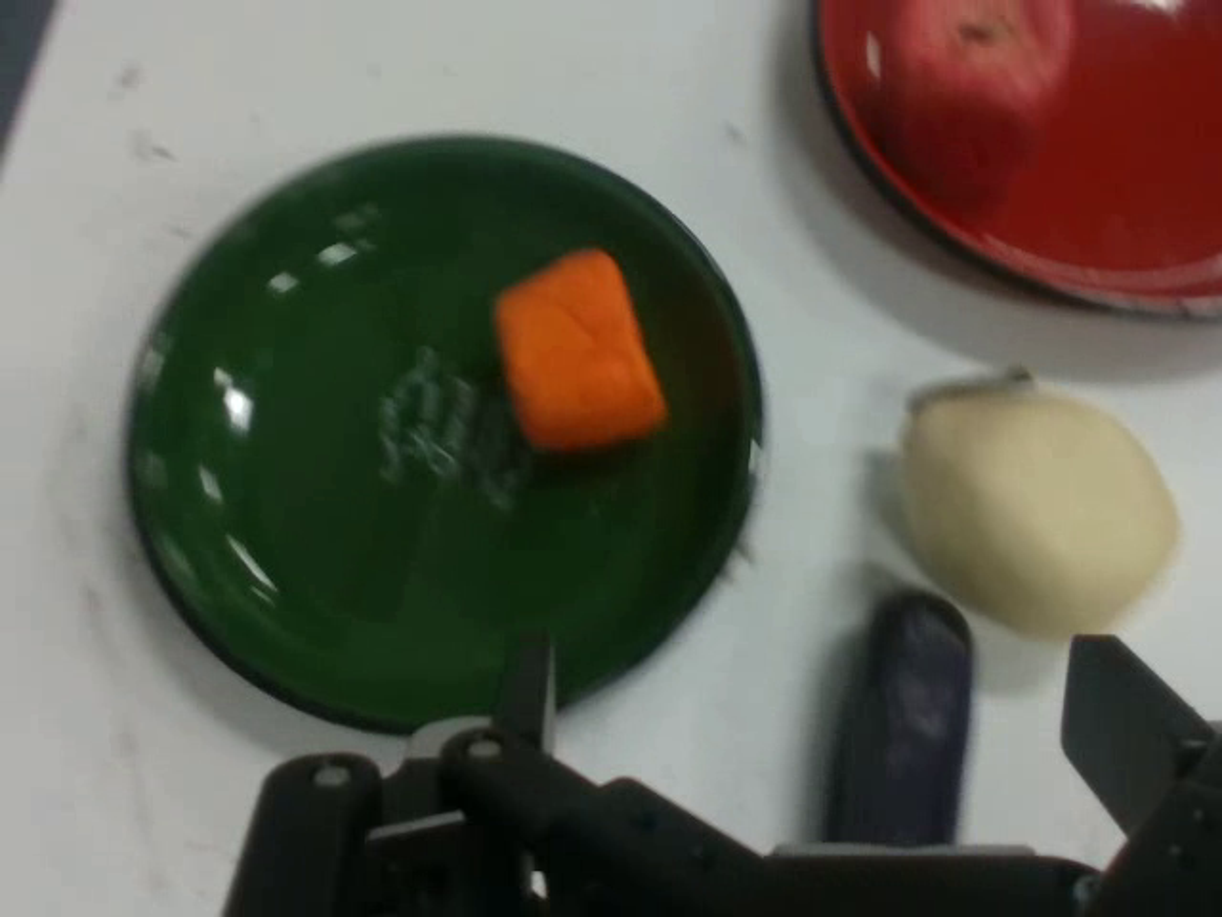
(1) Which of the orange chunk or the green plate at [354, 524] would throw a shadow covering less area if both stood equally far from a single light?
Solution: the orange chunk
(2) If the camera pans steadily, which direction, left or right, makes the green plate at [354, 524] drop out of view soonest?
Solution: right
